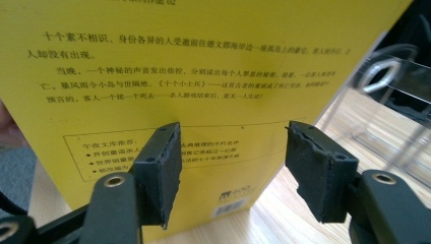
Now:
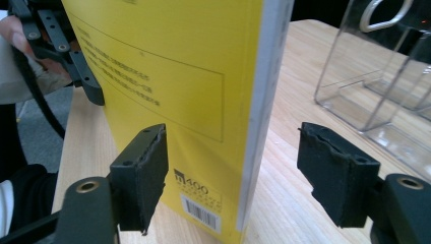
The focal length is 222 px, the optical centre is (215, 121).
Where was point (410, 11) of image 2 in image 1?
[395, 74]
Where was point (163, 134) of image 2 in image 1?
on the gripper
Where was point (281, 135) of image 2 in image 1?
[283, 198]
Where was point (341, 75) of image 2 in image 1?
[335, 130]
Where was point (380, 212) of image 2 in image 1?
on the gripper
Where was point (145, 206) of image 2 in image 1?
on the gripper
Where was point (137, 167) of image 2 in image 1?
on the gripper
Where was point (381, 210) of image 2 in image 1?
on the gripper
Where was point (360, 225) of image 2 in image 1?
on the gripper
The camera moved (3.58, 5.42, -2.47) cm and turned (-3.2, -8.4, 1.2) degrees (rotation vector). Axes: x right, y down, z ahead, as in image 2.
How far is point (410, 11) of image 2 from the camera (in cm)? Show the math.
Same point in image 1: (395, 74)
Lens distortion: small
Without the rotation = (395, 74) rotated by (3.2, 8.4, -1.2) degrees = (459, 48)
Shift in x = 459 - 410 = 49 px
Pixels from centre = 459 - 215 = 244 px
Depth = (focal length * move right - pixels from centre * move ahead) / shift = (222 * 3.58 - 244 * (-2.47)) / 49 = (794.76 - (-602.68)) / 49 = 1397.44 / 49 = 28.5 cm
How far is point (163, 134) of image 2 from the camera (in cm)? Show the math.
Same point in image 1: it moves with the camera, so can't triangulate
Estimated depth ~ 8.6 cm
